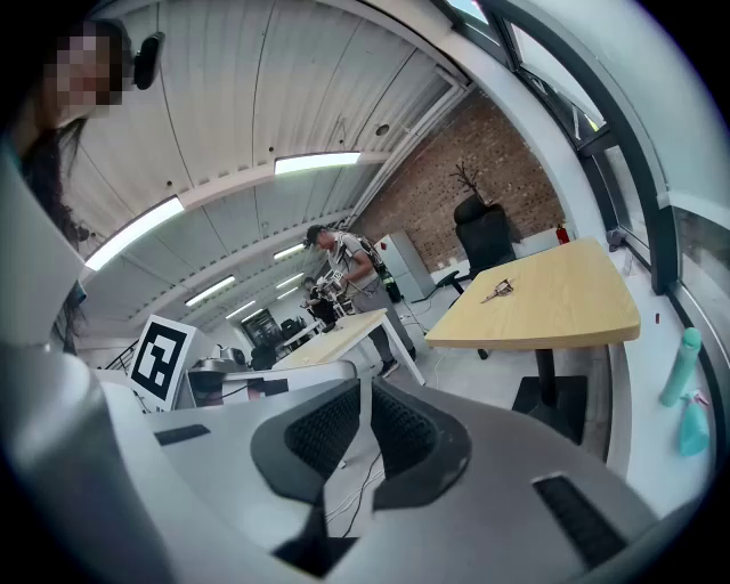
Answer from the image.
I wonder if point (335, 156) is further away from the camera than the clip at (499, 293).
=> Yes
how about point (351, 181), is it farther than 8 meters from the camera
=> No
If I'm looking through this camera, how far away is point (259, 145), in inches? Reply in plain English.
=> The camera sees point (259, 145) at a depth of 54.3 inches.
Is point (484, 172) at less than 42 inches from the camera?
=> No
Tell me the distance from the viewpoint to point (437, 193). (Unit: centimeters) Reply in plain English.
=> The distance from the camera to point (437, 193) is 268.5 centimeters.
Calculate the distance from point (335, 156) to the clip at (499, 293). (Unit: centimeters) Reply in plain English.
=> The direct distance between point (335, 156) and the clip at (499, 293) works out to 235.5 centimeters.
